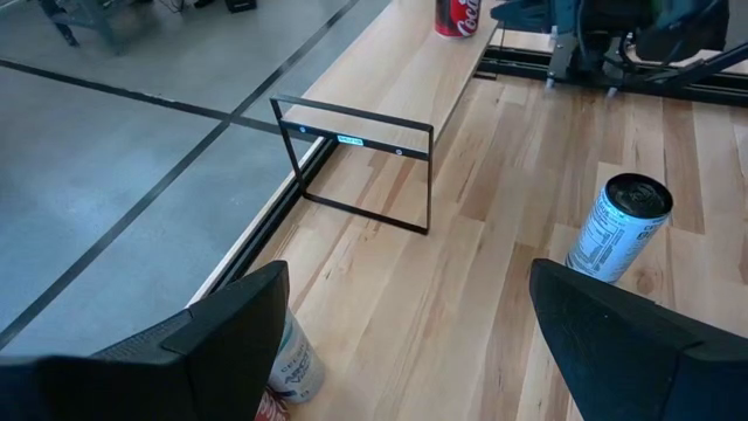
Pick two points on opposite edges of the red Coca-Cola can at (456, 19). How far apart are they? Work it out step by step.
Actual span ≈ 6.1 cm
Edges: (436, 19), (478, 19)
Apparent span = 478 − 436 = 42 px
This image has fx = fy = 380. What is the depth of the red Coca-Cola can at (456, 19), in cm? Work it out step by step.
Depth = focal length × actual span / apparent span = 380 × 6.1 / 42 = 55.2 cm
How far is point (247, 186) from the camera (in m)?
1.813
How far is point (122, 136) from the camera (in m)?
2.151
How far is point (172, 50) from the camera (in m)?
2.782
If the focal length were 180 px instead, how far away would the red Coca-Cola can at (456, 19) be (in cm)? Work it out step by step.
Depth = focal length × actual span / apparent span = 180 × 6.1 / 42 = 26.1 cm
